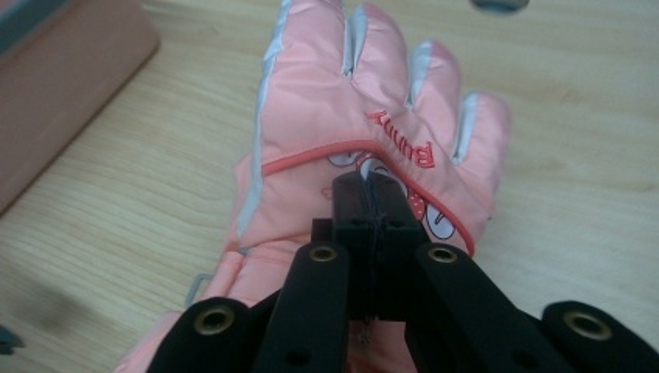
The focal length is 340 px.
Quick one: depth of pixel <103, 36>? 0.257 m
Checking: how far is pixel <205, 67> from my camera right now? 0.291 m
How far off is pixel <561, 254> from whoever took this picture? 0.181 m
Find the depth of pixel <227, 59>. 0.293 m
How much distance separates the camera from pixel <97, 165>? 0.249 m
